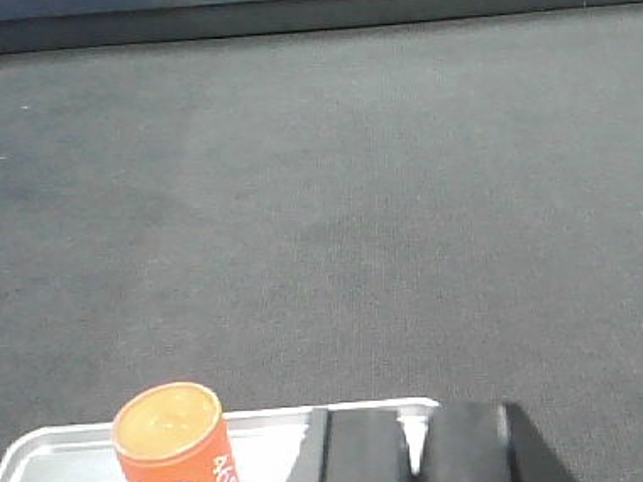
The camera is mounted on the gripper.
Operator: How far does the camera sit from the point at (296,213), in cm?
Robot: Roughly 65 cm from the viewpoint.
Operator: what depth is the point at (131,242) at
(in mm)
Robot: It's about 648 mm away.
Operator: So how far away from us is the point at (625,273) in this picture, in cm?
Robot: It's about 53 cm away.
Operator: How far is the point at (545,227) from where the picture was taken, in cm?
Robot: That's 59 cm.
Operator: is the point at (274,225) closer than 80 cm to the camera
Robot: Yes
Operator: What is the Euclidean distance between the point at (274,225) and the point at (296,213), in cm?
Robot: Close to 2 cm.
